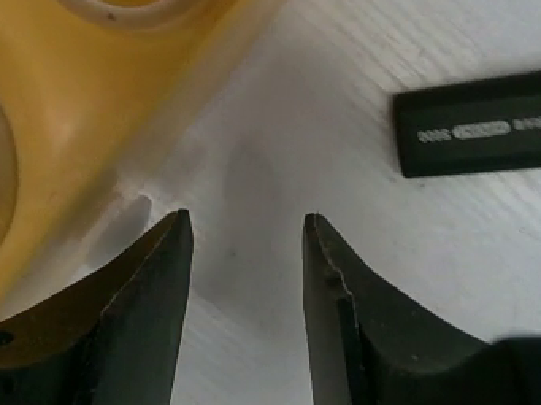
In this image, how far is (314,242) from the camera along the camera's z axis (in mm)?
124

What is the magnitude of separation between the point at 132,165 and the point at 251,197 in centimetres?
3.5

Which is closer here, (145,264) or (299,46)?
(145,264)

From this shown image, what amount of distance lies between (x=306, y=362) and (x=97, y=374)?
0.407ft

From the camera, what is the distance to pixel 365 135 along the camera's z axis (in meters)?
0.18

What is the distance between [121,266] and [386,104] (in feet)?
0.32

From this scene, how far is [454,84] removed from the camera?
168 mm

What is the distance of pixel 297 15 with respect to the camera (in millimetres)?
171

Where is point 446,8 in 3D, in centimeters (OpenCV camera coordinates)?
(4.9, -5.4, 16.8)

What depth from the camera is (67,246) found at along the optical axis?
0.19m

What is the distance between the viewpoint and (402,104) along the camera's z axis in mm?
167

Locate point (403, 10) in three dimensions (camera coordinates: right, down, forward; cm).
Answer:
(3.7, -5.3, 16.9)

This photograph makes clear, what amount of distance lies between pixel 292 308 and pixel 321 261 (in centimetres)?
7.7

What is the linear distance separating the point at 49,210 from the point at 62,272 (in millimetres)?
20

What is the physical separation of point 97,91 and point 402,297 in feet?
0.38

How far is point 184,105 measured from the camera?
0.17 metres

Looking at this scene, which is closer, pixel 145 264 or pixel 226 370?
pixel 145 264

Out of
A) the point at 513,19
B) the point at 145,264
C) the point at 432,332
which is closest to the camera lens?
the point at 432,332

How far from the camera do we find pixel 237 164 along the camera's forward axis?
0.18 metres

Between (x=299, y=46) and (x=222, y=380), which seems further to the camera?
(x=222, y=380)

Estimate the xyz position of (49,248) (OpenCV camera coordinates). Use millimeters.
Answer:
(-66, 14, 186)

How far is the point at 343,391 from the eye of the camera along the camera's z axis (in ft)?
0.24

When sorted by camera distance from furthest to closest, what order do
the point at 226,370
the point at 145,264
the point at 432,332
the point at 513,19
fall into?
1. the point at 226,370
2. the point at 513,19
3. the point at 145,264
4. the point at 432,332
